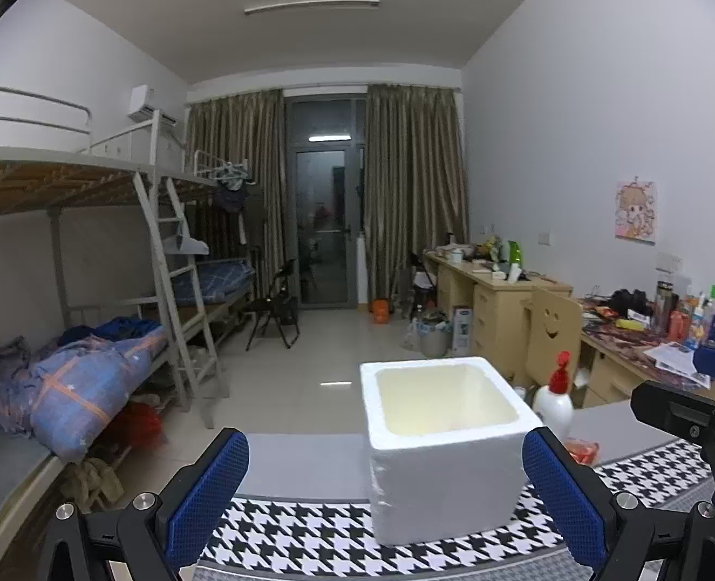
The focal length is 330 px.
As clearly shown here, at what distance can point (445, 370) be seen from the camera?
0.42m

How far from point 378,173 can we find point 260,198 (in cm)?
132.3

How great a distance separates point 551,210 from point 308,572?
7.817 feet

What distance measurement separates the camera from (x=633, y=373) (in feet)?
2.33

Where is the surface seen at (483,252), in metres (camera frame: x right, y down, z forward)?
(1.123, -0.362, 2.829)

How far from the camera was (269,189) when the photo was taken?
3.58 metres

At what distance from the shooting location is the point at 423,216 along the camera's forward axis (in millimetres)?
3701

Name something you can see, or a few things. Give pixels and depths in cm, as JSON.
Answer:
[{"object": "white foam box", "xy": [447, 443], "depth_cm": 25.9}, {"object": "houndstooth cloth", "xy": [328, 540], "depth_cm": 30.6}, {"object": "small red packet", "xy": [582, 450], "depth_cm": 37.9}]

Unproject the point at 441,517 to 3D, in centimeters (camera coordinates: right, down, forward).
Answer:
(8.6, 23.8, 28.3)

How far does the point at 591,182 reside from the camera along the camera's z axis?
1.51 m

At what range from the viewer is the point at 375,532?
0.29 metres

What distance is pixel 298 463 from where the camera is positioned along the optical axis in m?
0.45

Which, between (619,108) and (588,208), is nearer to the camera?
(619,108)

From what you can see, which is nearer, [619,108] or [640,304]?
[640,304]

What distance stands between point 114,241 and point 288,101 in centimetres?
249.3

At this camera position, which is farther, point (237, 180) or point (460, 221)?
point (460, 221)

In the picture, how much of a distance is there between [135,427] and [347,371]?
1532 mm

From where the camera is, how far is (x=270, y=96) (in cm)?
335.7
